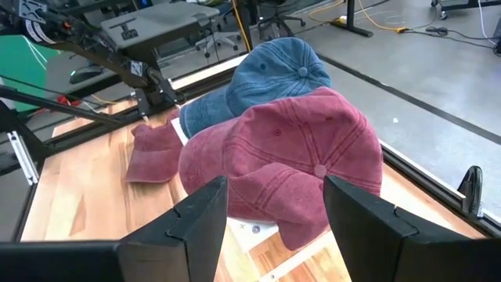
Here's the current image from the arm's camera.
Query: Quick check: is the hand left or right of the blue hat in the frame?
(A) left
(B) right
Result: A
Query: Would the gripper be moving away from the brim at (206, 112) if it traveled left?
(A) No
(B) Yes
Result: A
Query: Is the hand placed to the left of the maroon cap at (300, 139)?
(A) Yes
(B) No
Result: A
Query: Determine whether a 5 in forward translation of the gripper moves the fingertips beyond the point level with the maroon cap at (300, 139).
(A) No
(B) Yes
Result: A
